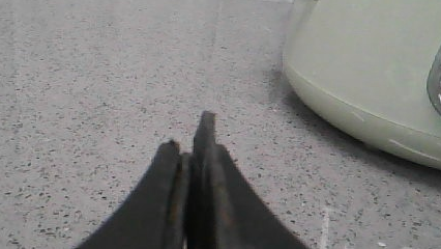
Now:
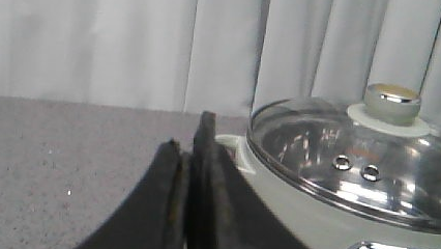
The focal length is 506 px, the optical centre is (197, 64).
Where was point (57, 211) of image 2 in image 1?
[88, 50]
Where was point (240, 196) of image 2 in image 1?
on the gripper
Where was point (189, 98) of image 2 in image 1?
out of view
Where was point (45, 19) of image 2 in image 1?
out of view
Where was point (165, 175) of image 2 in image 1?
on the gripper
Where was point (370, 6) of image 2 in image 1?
out of view
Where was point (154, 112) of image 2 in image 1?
out of view
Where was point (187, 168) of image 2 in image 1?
on the gripper
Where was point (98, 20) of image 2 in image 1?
out of view
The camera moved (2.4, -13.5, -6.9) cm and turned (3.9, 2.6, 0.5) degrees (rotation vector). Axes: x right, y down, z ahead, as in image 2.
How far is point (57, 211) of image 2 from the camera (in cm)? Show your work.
Match in image 1: (88, 50)
Lens distortion: small
Without the rotation = (88, 50) rotated by (-3.9, -2.6, -0.5) degrees = (64, 86)
Disparity in y = 86 - 211 = -125 px
Pixels from centre = 86 - 64 = 22 px
Depth = (focal length · move down - pixels from centre · move ahead) / disparity = (506 · (-13.5) - 22 · (-6.9)) / (-125) = (-6831 - (-151.8)) / (-125) = -6679.2 / (-125) = 53.4 cm
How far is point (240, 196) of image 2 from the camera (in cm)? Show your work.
Match in image 1: it moves with the camera, so can't triangulate
Depth by eye ≈ 9.4 cm
